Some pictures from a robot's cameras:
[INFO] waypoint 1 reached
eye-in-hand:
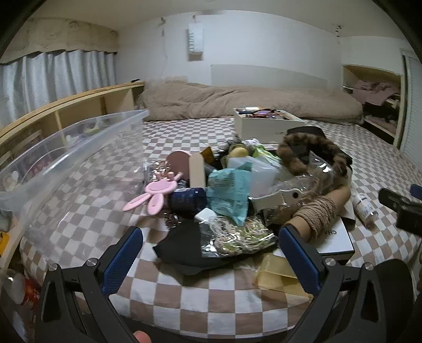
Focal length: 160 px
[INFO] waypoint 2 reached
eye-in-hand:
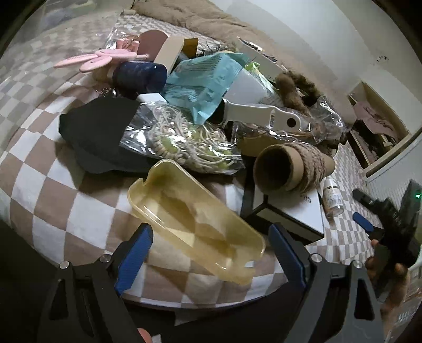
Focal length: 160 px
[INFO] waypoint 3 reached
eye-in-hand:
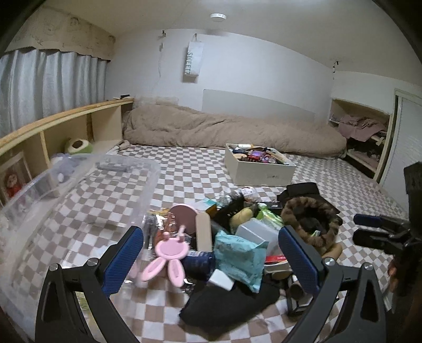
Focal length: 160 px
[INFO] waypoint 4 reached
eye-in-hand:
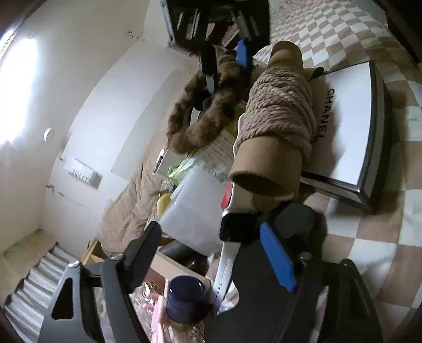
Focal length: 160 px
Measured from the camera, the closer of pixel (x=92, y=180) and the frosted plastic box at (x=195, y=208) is the frosted plastic box at (x=195, y=208).
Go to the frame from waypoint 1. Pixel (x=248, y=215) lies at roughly 10.4 inches from the camera.
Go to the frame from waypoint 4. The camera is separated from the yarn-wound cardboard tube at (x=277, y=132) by 3.2 inches.
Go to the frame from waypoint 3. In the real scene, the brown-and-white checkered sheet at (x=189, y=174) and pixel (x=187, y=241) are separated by 15.4 inches, point to point.
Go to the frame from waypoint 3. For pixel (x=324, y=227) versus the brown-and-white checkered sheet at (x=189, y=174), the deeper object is the brown-and-white checkered sheet at (x=189, y=174).
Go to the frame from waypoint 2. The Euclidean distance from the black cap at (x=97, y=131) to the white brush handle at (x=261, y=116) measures 6.5 inches.
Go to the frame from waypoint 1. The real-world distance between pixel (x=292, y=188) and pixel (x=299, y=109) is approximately 39.3 inches.
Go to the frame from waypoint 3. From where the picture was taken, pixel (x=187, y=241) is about 15.9 inches away.
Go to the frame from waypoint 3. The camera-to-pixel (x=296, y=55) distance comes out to 39.6 inches.
